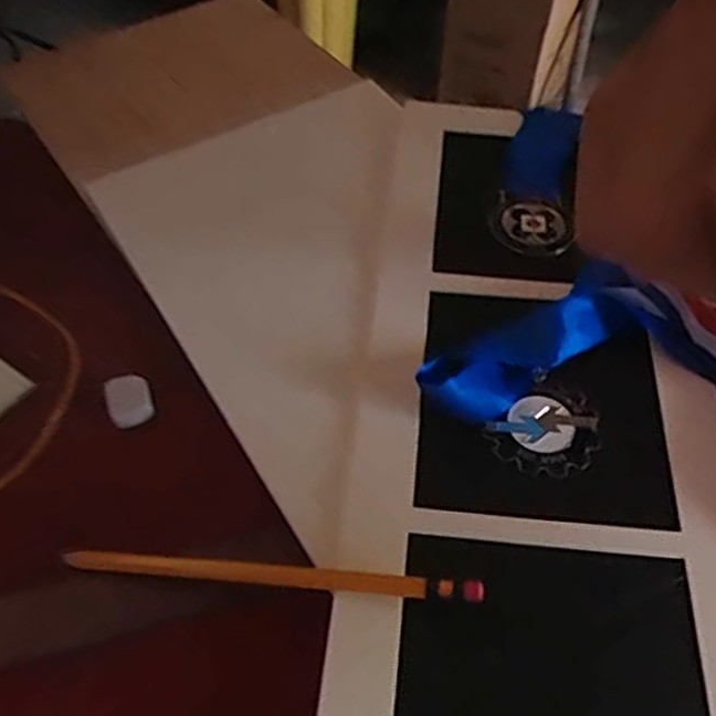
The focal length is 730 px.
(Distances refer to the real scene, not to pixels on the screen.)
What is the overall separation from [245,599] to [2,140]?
33.6 centimetres

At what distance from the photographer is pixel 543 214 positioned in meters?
0.39

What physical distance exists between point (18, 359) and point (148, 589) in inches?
5.47

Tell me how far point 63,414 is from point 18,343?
49 mm

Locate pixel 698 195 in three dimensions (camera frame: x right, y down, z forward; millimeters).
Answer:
(63, -30, 136)

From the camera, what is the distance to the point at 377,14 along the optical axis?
66.38 inches

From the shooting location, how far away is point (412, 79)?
1.83 meters

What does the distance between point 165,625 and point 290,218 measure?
215 mm

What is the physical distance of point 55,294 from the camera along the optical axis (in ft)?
1.20

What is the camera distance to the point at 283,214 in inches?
15.33

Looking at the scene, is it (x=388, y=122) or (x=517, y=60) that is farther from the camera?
(x=517, y=60)

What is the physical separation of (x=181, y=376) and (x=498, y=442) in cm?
15.1

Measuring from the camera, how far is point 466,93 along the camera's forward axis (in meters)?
1.50

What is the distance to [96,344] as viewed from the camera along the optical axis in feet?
1.16

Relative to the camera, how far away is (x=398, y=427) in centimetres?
31.2

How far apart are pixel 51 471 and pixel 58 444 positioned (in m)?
0.01

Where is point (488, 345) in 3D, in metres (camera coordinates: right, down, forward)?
(0.057, -0.006, 0.322)

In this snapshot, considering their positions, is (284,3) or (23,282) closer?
(23,282)

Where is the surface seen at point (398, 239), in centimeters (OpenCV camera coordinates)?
(2.1, -6.3, 39.1)

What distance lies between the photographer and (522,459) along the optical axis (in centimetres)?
30.1

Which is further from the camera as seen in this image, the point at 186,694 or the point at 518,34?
the point at 518,34

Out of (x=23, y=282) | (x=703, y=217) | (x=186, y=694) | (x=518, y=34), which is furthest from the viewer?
(x=518, y=34)

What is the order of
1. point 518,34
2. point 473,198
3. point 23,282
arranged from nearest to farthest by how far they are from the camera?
point 23,282, point 473,198, point 518,34
